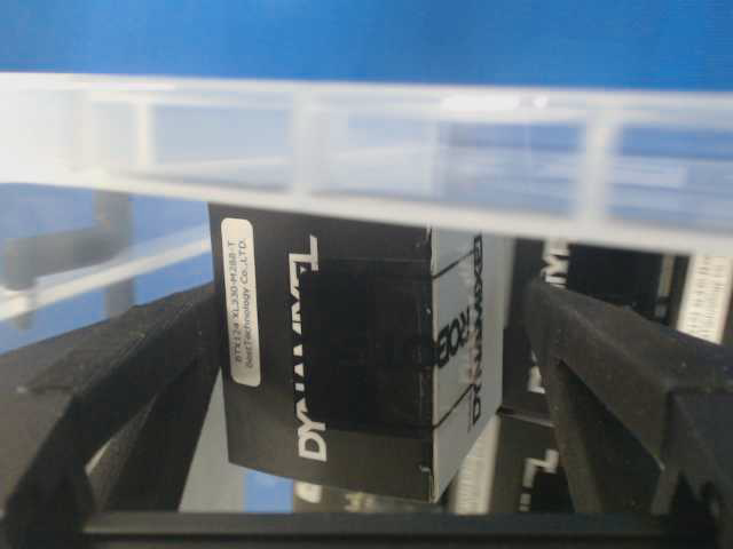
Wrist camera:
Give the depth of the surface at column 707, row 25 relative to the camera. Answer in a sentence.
The distance from the camera to the surface at column 707, row 25 is 0.195 m.

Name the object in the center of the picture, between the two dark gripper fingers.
A Dynamixel box

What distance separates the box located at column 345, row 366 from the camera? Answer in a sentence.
Looking through the camera, the box located at column 345, row 366 is about 0.138 m away.

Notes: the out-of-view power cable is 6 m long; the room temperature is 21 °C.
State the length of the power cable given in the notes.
The power cable is 6 m long.

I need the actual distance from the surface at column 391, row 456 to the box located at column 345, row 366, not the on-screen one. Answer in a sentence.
Taking depth into account, the surface at column 391, row 456 and the box located at column 345, row 366 are 0.019 m apart.

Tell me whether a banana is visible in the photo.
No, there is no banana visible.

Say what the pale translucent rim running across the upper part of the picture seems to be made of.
It seems to be made of translucent plastic.

